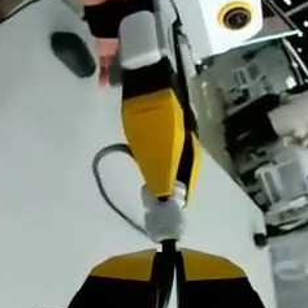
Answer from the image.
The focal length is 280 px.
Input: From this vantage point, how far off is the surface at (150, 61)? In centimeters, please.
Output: 13.4 centimeters
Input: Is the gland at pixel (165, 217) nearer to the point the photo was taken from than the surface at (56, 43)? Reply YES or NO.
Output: YES
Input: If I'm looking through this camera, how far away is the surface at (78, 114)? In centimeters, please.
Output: 41.9 centimeters
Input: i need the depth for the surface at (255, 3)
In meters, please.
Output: 0.166 meters
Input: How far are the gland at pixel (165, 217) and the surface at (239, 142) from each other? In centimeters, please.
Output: 363.0 centimeters
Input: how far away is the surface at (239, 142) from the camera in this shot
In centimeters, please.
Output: 356.2 centimeters
